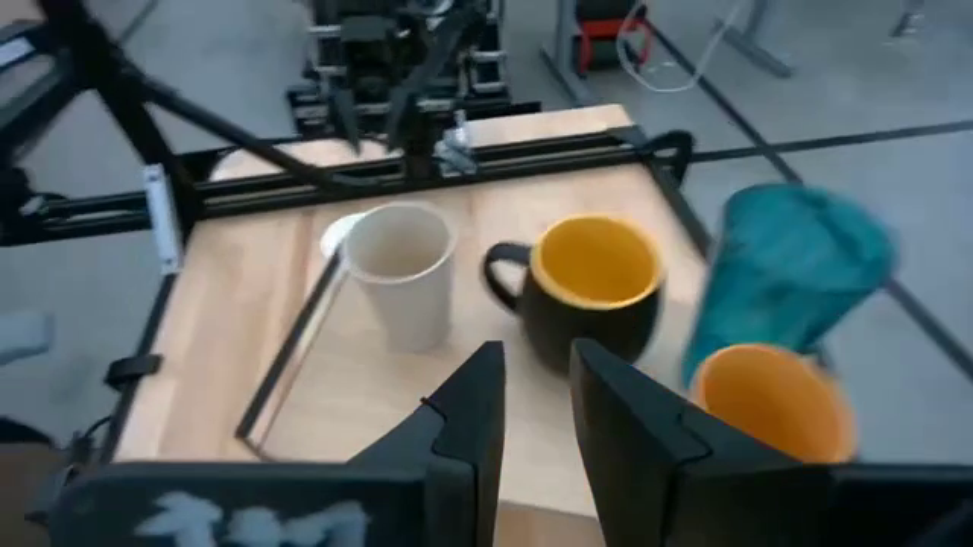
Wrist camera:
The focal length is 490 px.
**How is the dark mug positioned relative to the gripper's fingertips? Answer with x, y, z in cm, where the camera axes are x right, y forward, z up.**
7.8, 24.3, 2.9

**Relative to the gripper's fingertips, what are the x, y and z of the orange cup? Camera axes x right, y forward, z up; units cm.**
14.9, 17.3, -4.8

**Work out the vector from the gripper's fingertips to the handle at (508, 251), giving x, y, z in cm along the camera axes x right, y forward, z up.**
0.3, 25.3, 3.6

